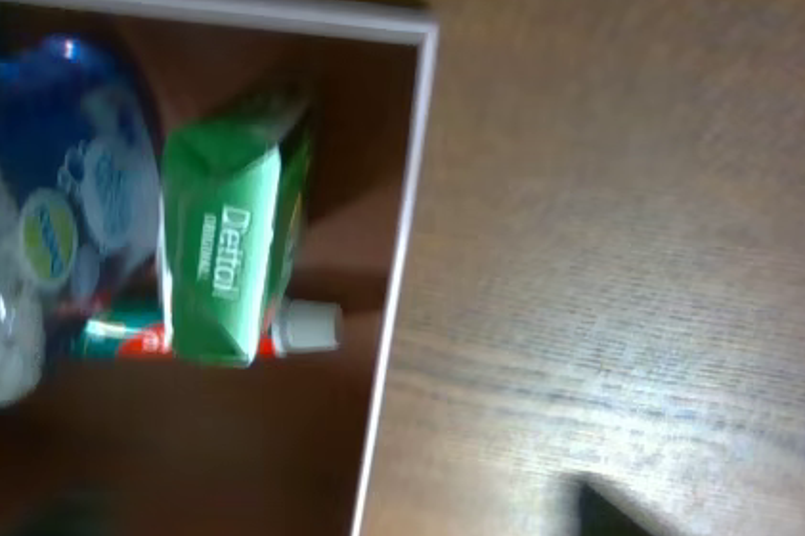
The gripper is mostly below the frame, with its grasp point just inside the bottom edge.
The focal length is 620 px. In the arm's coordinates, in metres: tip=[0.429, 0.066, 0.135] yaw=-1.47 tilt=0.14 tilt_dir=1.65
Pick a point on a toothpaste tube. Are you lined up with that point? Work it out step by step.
Toothpaste tube: pixel (123, 332)
Spot straight below the gripper: (377, 220)
Gap right in the picture ~ -0.095 m
Gap up in the picture ~ -0.045 m
Picture right, in the arm's axes = (cos(yaw), sin(yaw)) = (cos(-1.47), sin(-1.47)) = (0.101, -0.995)
Picture up, in the arm's axes = (-sin(yaw), cos(yaw)) = (0.995, 0.101)
Move = gap right * picture right + gap up * picture up = -0.095 * (0.101, -0.995) + (-0.045) * (0.995, 0.101) = (-0.054, 0.090) m
Target = tip + move = (0.429, 0.066) + (-0.054, 0.090) = (0.375, 0.156) m
Distance to move = sqrt((-0.054)**2 + 0.090**2) = 0.105 m
Lined up (within 0.02 m)? 0.105 >= 0.02, so no
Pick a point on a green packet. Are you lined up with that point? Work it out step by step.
Green packet: pixel (238, 154)
Spot straight below the gripper: (377, 220)
Gap right in the picture ~ -0.026 m
Gap up in the picture ~ 0.042 m
Picture right, in the arm's axes = (cos(yaw), sin(yaw)) = (cos(-1.47), sin(-1.47)) = (0.101, -0.995)
Picture up, in the arm's axes = (-sin(yaw), cos(yaw)) = (0.995, 0.101)
Move = gap right * picture right + gap up * picture up = -0.026 * (0.101, -0.995) + 0.042 * (0.995, 0.101) = (0.039, 0.030) m
Target = tip + move = (0.429, 0.066) + (0.039, 0.030) = (0.468, 0.096) m
Distance to move = sqrt(0.039**2 + 0.030**2) = 0.049 m
Lined up (within 0.02 m)? 0.049 >= 0.02, so no
